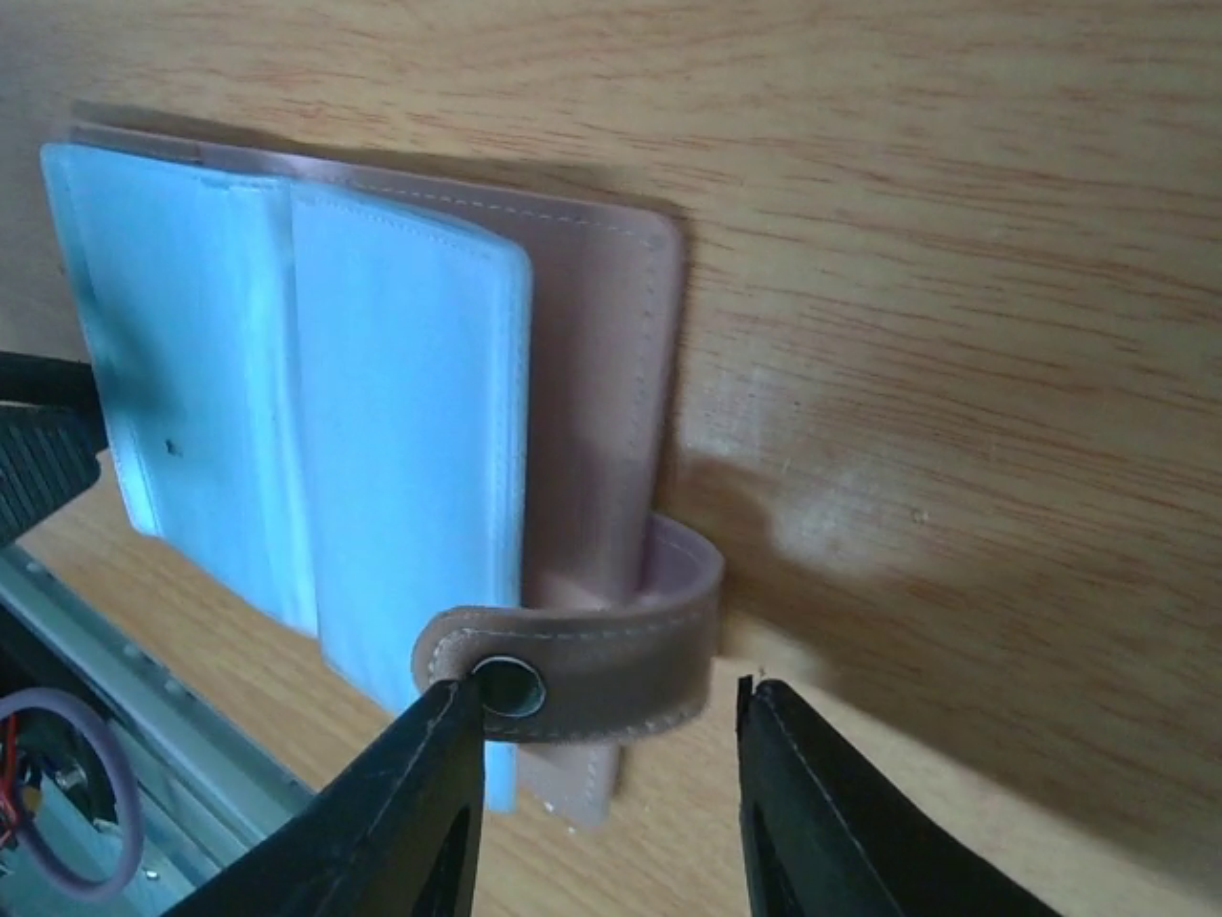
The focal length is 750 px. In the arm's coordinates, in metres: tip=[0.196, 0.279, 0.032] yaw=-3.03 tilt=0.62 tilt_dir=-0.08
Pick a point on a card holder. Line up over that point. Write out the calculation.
Card holder: pixel (613, 621)
Going straight down, the gripper lands at: (610, 719)
Error right in the picture: about 0.001 m
Error up in the picture: about 0.014 m
Picture right, in the arm's axes = (cos(yaw), sin(yaw)) = (cos(-3.03), sin(-3.03)) = (-0.994, -0.111)
Picture up, in the arm's axes = (-sin(yaw), cos(yaw)) = (0.111, -0.994)
Move = error right * picture right + error up * picture up = 0.001 * (-0.994, -0.111) + 0.014 * (0.111, -0.994) = (0.001, -0.014) m
New position = tip + move = (0.196, 0.279) + (0.001, -0.014) = (0.197, 0.265) m
Length of the move = sqrt(0.001^2 + (-0.014)^2) = 0.014 m
Already lined up (within 0.02 m)? 0.014 < 0.02, so yes
